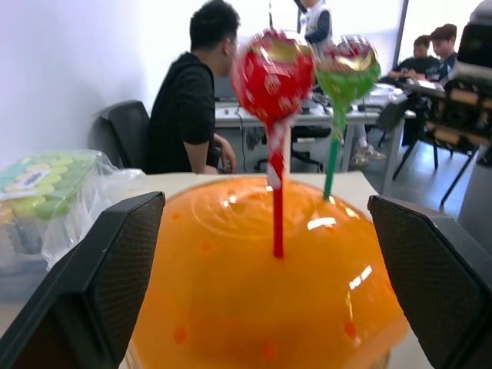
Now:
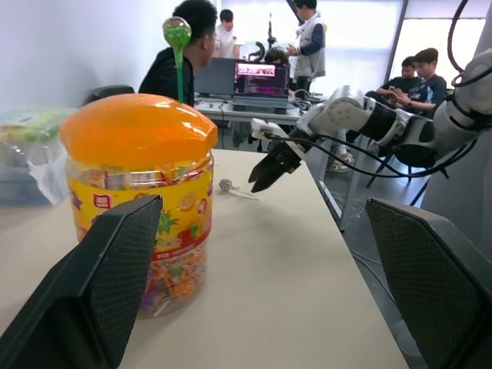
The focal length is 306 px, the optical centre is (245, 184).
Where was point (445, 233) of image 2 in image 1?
on the gripper
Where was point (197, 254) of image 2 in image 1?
out of view
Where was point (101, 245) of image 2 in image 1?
on the gripper
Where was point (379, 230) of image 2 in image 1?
on the gripper
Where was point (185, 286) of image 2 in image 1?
out of view
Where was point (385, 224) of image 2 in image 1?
on the gripper
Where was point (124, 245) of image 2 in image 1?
on the gripper
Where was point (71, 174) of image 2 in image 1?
out of view
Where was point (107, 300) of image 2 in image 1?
on the gripper
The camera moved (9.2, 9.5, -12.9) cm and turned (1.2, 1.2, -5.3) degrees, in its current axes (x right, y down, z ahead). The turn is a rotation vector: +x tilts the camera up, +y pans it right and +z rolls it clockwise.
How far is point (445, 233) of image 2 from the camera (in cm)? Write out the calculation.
Same point in image 1: it moves with the camera, so can't triangulate
Depth by eye ~ 6.9 cm
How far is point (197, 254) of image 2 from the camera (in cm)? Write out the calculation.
Same point in image 1: out of view, so can't triangulate
Depth by eye ~ 30.8 cm
